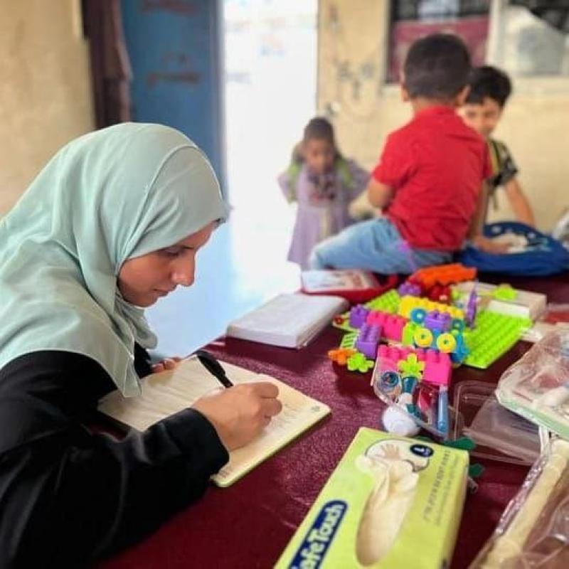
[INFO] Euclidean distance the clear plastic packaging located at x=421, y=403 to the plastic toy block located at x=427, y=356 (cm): 11.9
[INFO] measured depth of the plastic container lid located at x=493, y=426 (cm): 108.3
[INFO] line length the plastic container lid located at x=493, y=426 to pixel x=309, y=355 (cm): 29.4
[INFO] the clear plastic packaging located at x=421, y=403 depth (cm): 110.6
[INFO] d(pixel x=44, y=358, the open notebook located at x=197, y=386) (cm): 25.7
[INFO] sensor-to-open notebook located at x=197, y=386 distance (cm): 115.2
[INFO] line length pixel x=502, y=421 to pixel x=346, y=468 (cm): 22.9
